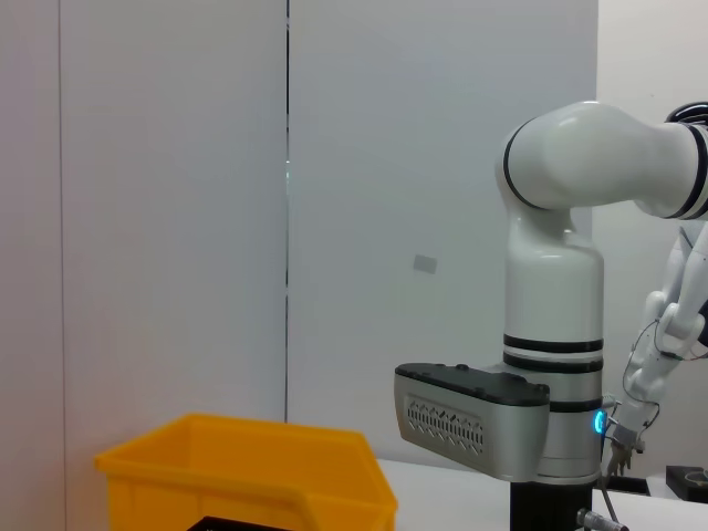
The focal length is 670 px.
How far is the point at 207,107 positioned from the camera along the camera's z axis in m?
0.765

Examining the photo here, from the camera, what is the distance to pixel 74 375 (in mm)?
593

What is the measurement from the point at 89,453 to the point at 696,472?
2.311 m

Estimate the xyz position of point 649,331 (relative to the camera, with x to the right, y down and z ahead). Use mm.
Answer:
(878, 184, 1968)

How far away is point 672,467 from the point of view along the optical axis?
2.388 meters

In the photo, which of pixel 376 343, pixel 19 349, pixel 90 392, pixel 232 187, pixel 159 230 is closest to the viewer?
pixel 19 349

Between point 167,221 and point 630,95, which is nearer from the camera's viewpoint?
point 167,221

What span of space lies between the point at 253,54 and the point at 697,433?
7.577 feet

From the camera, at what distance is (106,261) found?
0.625 metres

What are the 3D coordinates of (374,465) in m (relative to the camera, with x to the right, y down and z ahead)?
(0.025, 0.178, 0.608)

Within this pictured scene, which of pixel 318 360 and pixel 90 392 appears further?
pixel 318 360

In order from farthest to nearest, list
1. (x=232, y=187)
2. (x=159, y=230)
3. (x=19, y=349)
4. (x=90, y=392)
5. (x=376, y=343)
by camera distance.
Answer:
1. (x=376, y=343)
2. (x=232, y=187)
3. (x=159, y=230)
4. (x=90, y=392)
5. (x=19, y=349)

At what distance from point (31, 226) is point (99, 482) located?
0.245 m

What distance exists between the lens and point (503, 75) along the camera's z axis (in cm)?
83.9

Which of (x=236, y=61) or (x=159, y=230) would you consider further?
(x=236, y=61)

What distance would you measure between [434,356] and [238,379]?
0.255 meters

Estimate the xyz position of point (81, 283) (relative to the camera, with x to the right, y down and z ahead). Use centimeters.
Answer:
(-23.3, 1.4, 59.7)

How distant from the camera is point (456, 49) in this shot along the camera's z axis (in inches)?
33.72

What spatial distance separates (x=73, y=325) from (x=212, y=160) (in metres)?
0.269

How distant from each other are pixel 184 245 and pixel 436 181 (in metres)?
0.336

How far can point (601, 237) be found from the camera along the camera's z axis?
247.2cm

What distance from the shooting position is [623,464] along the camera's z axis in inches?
89.39

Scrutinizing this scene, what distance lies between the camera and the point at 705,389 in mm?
2457
